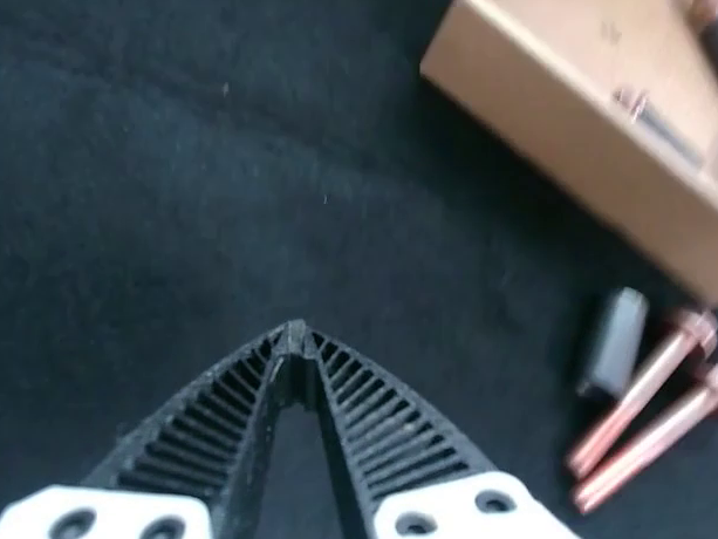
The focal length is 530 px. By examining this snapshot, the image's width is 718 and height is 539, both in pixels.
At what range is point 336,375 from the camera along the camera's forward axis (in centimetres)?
10.7

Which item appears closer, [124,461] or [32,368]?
[124,461]

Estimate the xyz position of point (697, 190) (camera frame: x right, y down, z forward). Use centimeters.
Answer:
(11.5, -2.7, 18.0)

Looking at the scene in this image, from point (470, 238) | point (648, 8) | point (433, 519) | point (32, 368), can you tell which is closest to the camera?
point (433, 519)

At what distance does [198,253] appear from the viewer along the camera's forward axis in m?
0.170

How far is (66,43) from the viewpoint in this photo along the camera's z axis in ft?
0.602

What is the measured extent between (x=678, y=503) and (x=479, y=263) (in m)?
0.103

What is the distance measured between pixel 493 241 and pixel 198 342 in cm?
10.9

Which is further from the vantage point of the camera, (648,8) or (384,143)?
(648,8)

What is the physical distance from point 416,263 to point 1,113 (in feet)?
0.473

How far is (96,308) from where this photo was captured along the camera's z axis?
15.7cm

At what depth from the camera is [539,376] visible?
181mm

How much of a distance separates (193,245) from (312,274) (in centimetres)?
3.9

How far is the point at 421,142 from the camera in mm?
204

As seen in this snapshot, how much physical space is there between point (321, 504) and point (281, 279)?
0.226ft

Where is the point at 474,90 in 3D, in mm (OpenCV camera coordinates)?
(44, -67, 200)

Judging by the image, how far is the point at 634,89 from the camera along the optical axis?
0.240 metres

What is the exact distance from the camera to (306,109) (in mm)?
197

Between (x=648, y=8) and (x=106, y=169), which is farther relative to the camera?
(x=648, y=8)

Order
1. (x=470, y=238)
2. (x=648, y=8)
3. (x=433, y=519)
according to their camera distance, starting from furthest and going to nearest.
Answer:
1. (x=648, y=8)
2. (x=470, y=238)
3. (x=433, y=519)

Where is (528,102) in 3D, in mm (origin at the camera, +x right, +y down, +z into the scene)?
(60, -59, 188)

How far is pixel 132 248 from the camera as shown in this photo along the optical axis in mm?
165

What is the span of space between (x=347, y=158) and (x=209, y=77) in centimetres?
5.8
